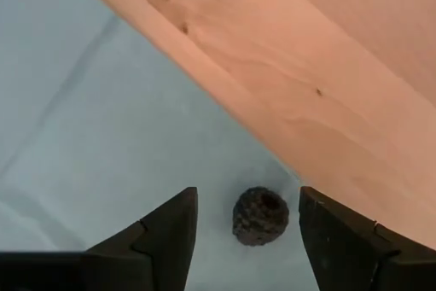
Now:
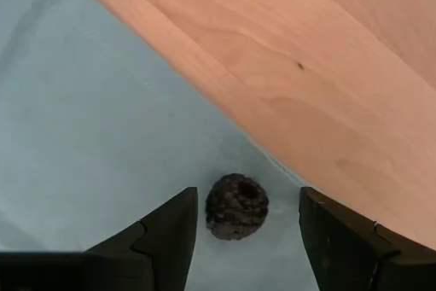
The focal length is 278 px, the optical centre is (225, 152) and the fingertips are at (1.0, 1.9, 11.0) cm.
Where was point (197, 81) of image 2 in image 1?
[226, 104]
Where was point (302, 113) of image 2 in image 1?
[320, 133]
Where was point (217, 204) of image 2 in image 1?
[243, 213]
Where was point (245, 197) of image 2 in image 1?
[268, 207]
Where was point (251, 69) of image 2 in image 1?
[275, 95]
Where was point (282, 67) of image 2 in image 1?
[302, 93]
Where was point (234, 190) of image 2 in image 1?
[258, 201]
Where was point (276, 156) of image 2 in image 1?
[296, 172]
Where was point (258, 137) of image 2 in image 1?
[281, 155]
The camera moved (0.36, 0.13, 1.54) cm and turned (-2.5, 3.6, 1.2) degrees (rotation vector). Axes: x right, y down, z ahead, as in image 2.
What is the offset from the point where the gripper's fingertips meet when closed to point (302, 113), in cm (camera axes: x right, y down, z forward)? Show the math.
Same point in image 1: (320, 133)
Lens distortion: small
Without the rotation = (320, 133) rotated by (2.5, -3.6, -1.2) degrees = (301, 119)
Parallax in y = 119 - 113 = 6 px, too small to triangulate
Depth by eye ≈ 11.1 cm
Right of the camera = (x - centre x) * depth / focal length = (302 - 225) * 11.1 / 278 = 3.1 cm
Down from the camera = (y - centre y) * depth / focal length = (113 - 152) * 11.1 / 278 = -1.6 cm
From the fingertips = (right, down, depth) - fingertips = (3.1, -1.6, 11.1) - (1.0, 1.9, 11.0) = (2.1, -3.5, 0.1) cm
Between the fingers? no
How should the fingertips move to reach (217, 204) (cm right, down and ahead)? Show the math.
Same point in image 1: (243, 213)
Lens distortion: small
Without the rotation = (243, 213) rotated by (2.5, -3.6, -1.2) degrees = (227, 200)
Parallax in x = 227 - 217 = 10 px
Pixels from centre = 227 - 225 = 2 px
Depth = (focal length * move right - pixels from centre * move ahead) / parallax = (278 * 0.36 - 2 * 1.54) / 10 = (100.08 - 3.08) / 10 = 97 / 10 = 9.7 cm
Right of the camera = (x - centre x) * depth / focal length = (217 - 225) * 9.7 / 278 = -0.3 cm
Down from the camera = (y - centre y) * depth / focal length = (204 - 152) * 9.7 / 278 = 1.8 cm
From the fingertips = (right, down, depth) - fingertips = (-0.3, 1.8, 9.7) - (1.0, 1.9, 11.0) = (-1.3, -0.1, -1.3) cm
Between the fingers? yes
